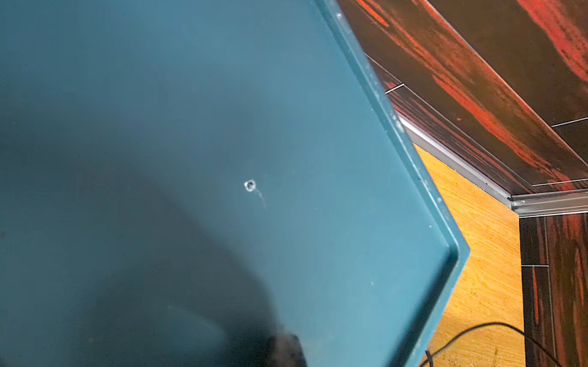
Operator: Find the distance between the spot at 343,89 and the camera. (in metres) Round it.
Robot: Around 0.14 metres
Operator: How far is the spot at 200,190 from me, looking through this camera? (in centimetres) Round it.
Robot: Around 9 centimetres
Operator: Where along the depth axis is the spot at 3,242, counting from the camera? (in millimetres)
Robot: Around 59 millimetres
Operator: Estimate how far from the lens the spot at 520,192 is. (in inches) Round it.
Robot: Around 28 inches
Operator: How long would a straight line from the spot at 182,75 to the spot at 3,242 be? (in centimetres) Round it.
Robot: Around 6 centimetres
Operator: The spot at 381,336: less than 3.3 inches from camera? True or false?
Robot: False
